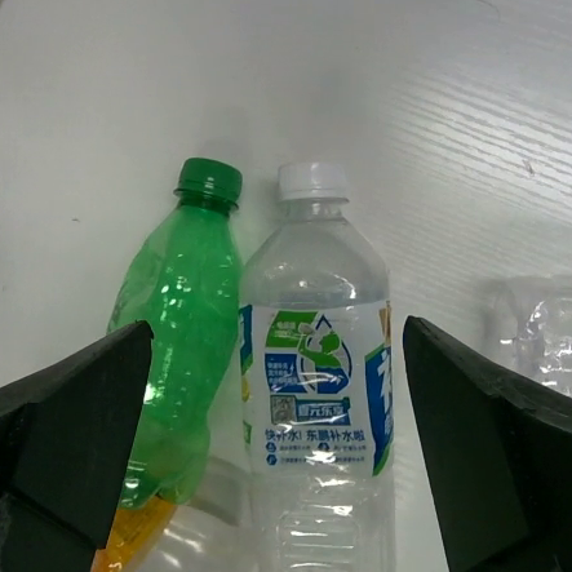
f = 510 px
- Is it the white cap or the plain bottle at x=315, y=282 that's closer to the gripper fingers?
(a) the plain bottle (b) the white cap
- a
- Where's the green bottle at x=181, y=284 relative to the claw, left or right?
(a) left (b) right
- a
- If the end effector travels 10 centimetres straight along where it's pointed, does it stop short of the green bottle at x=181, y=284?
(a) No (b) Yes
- a
